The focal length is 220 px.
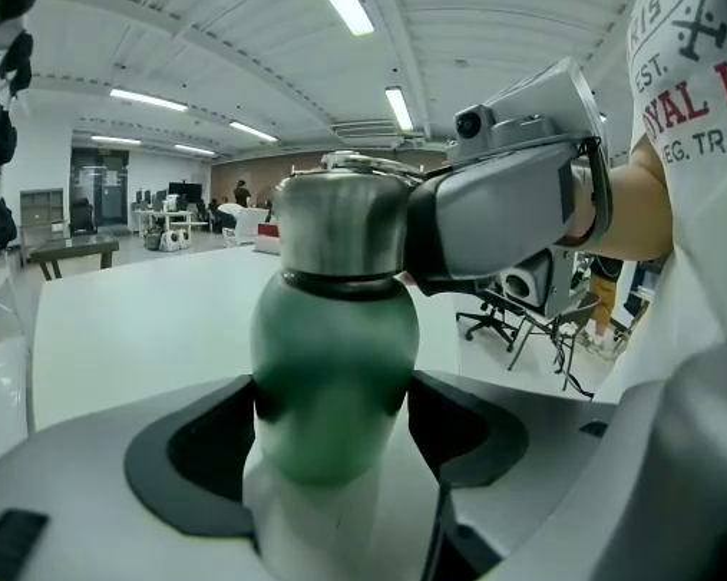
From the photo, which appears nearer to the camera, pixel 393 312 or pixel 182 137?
pixel 393 312

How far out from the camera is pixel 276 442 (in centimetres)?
10.1

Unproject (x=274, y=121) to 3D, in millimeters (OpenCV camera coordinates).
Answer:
(-1801, -3631, 3561)

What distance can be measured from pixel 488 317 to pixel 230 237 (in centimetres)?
324.7

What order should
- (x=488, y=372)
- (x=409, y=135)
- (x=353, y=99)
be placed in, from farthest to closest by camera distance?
(x=409, y=135)
(x=353, y=99)
(x=488, y=372)

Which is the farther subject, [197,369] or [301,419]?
[197,369]

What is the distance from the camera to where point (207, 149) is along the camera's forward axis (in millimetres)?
3918

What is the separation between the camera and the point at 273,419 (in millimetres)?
95

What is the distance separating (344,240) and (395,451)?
12.6 cm

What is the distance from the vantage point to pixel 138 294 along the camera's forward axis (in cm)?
21.2

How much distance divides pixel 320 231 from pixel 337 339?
0.126 feet

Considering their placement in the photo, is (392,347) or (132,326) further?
(132,326)

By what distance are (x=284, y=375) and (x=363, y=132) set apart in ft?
16.20

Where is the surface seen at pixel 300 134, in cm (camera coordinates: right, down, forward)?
(-132.4, -351.5, 398.7)

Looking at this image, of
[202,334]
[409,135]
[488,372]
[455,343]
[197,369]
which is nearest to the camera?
[197,369]

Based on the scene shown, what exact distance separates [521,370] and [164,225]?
19.269 ft

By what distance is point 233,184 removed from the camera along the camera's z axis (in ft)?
14.67

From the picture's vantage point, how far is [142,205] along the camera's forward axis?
3.33 meters

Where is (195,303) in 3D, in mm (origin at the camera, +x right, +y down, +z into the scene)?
(-220, 21, 235)

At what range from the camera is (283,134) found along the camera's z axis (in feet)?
12.95

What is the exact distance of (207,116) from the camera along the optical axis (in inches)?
110.65

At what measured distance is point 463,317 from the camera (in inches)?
88.75

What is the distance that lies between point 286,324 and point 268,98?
175.71 inches
